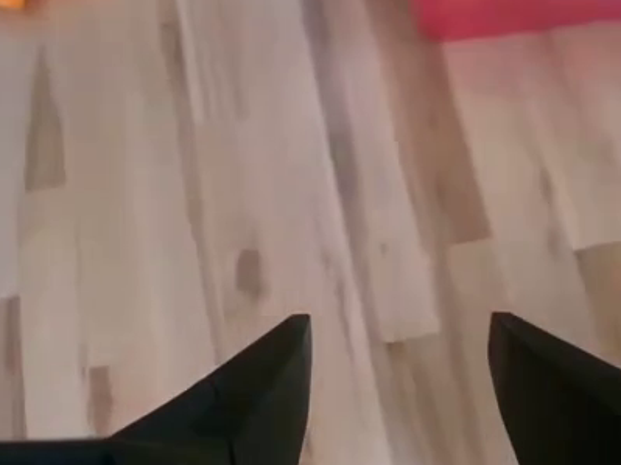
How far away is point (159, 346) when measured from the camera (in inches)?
12.59

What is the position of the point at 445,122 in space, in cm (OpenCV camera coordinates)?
(8.7, -7.1, 31.9)

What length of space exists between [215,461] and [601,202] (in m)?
0.303

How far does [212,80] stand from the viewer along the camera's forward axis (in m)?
0.357

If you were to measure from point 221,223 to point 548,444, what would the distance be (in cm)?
27.6

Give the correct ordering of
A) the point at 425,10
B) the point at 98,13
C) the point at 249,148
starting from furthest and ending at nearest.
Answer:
the point at 98,13
the point at 249,148
the point at 425,10

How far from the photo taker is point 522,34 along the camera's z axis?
32.3 centimetres

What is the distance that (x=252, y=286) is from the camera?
31.7 centimetres

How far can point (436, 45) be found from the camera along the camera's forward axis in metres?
0.332

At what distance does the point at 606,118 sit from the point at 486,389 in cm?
18.3

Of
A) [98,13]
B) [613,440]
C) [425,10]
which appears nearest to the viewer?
[613,440]

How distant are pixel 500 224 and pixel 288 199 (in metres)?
0.133

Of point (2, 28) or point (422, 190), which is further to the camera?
point (2, 28)

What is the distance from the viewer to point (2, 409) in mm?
329

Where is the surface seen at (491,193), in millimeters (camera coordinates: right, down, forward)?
(112, -24, 303)

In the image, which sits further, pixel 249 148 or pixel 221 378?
pixel 249 148

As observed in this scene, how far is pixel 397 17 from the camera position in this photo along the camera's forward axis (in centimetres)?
34.2

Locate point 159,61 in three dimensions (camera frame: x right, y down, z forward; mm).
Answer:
(-105, -120, 368)

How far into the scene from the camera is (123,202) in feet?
1.140

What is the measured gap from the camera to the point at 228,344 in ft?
1.022

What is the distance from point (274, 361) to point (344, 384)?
0.225 metres

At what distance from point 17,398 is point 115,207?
0.442 feet

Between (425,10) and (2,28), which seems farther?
(2,28)
